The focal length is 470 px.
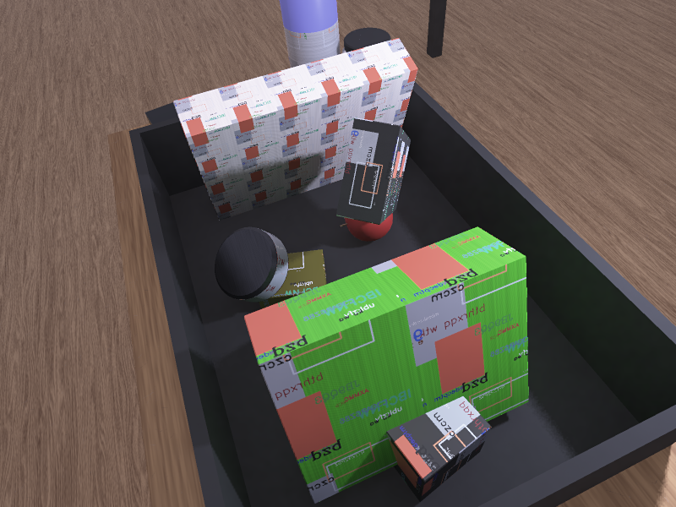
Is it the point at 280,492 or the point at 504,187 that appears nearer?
the point at 280,492

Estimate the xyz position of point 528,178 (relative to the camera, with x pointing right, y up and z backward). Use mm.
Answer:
(641, 252, -1574)

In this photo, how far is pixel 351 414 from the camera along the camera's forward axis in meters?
0.382

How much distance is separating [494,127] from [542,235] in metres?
1.405

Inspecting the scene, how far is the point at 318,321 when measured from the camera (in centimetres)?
35.8

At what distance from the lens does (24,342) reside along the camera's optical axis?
1.306m

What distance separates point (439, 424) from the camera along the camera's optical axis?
40.5 cm

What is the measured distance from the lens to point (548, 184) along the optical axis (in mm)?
1548

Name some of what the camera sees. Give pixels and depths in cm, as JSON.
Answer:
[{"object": "box", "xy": [291, 124], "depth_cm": 55.9}, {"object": "can", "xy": [251, 264], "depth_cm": 52.8}]

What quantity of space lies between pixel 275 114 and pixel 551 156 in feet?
4.552

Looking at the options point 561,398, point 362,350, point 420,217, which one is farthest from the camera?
point 420,217

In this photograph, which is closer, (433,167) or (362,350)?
(362,350)

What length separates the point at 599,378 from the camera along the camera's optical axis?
0.490m

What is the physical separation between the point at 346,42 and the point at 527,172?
1057mm

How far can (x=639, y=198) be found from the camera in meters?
1.477

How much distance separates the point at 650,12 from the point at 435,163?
92.06 inches

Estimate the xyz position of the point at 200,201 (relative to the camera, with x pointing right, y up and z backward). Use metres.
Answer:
(-0.211, 0.080, -0.718)

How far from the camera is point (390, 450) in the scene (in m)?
0.417
